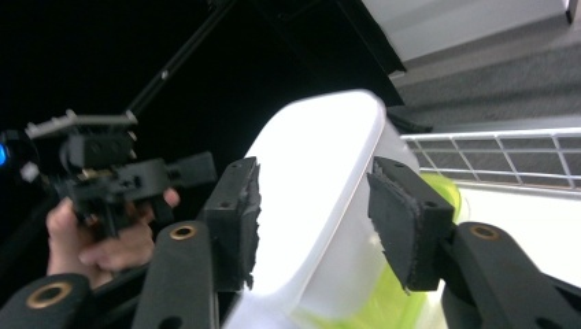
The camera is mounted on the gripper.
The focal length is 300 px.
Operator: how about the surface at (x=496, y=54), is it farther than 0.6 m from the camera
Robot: Yes.
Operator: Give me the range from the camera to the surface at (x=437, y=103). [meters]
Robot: The camera sees the surface at (x=437, y=103) at a depth of 1.50 m.
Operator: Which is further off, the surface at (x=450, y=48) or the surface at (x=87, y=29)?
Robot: Of the surface at (x=450, y=48) and the surface at (x=87, y=29), the camera is farther from the surface at (x=450, y=48).
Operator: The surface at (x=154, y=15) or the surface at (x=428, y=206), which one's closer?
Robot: Of the surface at (x=428, y=206) and the surface at (x=154, y=15), the one in front from the camera's view is the surface at (x=428, y=206).
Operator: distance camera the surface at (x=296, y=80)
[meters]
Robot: The distance from the camera to the surface at (x=296, y=80) is 1.49 m.
